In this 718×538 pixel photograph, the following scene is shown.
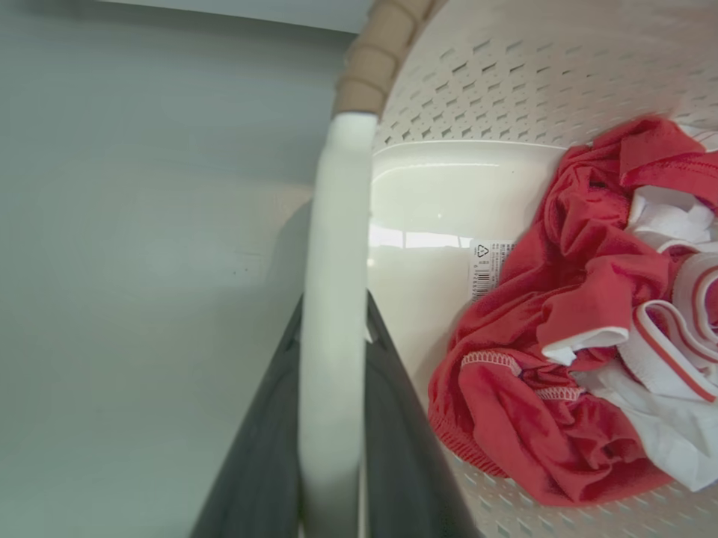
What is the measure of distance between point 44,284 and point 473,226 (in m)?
0.236

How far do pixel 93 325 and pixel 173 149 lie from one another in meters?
0.106

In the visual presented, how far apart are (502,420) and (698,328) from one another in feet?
0.317

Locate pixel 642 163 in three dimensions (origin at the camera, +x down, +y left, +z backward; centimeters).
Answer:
(-5.4, -14.6, -19.6)

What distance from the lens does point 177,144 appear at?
19.5 centimetres

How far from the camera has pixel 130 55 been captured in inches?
7.46

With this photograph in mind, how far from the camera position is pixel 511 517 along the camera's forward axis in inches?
7.08

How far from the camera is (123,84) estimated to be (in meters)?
0.190

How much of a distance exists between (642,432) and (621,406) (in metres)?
0.013

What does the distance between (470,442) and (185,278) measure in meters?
0.172

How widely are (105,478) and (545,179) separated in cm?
30.3

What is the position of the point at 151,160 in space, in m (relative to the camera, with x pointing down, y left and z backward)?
(-0.059, 0.113, -0.193)

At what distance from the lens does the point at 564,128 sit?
0.199m

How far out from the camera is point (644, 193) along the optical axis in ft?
0.667

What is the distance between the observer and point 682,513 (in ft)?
0.617

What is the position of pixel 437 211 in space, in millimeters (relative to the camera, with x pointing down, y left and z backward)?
(-32, -43, -208)

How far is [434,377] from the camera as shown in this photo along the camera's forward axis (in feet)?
0.639

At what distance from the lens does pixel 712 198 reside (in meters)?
0.198
